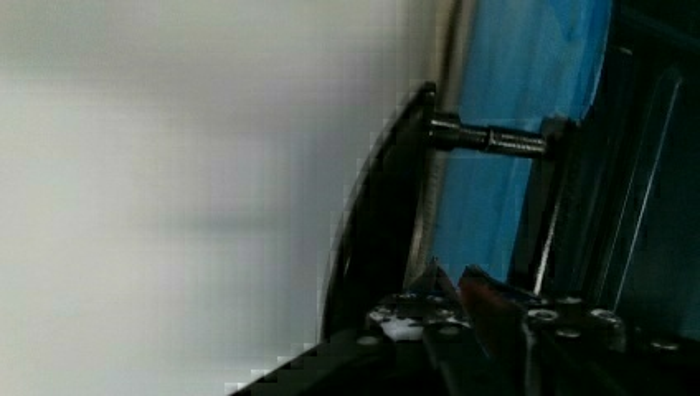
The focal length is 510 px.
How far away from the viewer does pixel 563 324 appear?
4.48 inches

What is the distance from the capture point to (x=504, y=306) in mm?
130

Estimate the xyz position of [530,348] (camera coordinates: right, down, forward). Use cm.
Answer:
(3.8, 3.5, 11.4)

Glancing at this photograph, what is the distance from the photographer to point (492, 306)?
13.6cm

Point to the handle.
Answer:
(372, 223)

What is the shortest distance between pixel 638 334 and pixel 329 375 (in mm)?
69

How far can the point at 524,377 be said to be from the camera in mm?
117

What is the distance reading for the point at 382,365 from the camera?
4.07 inches

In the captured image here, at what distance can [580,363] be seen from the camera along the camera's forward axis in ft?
0.299

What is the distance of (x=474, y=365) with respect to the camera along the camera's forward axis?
0.286ft

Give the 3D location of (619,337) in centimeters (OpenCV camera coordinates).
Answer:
(5.6, 3.1, 10.9)

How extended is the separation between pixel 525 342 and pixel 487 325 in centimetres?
2.3

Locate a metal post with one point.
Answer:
(486, 139)

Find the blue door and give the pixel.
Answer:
(529, 99)

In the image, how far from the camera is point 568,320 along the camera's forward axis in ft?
0.380

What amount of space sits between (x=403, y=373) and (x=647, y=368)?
0.045 metres

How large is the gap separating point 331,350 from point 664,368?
6.5 cm
